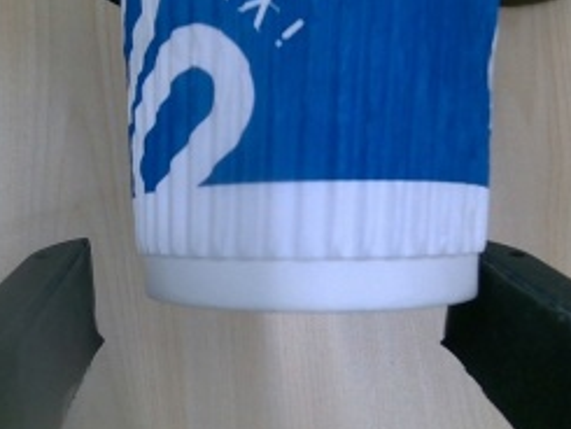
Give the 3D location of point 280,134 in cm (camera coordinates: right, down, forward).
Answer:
(-0.1, -1.1, 7.0)

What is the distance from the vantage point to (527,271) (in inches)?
3.35

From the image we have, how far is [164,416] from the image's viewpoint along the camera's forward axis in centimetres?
18.9

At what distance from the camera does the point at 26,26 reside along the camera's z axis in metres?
0.204

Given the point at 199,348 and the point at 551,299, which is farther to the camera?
the point at 199,348

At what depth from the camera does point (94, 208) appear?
0.196 meters

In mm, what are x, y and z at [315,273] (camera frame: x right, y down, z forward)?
(4, 8, 71)

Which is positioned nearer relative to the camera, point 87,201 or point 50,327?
point 50,327

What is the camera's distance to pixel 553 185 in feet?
0.728

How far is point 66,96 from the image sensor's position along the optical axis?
0.662 ft

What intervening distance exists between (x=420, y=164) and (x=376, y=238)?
0.49 inches

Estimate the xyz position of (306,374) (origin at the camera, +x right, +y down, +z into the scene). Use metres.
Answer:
(0.008, 0.063, 0.198)

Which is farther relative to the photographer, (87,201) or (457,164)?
(87,201)

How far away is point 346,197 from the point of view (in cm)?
7.1

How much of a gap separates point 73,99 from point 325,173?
0.546 ft

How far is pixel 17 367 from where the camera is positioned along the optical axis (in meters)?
0.061

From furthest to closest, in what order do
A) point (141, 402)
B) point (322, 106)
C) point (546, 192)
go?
point (546, 192) > point (141, 402) > point (322, 106)

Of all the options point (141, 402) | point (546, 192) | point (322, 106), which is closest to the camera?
point (322, 106)

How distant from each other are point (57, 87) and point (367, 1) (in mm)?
171

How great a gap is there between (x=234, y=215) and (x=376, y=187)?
0.066 feet

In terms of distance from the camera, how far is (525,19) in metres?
0.232

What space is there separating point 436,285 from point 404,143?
2.2 centimetres

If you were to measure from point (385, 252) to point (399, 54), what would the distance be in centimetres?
2.7
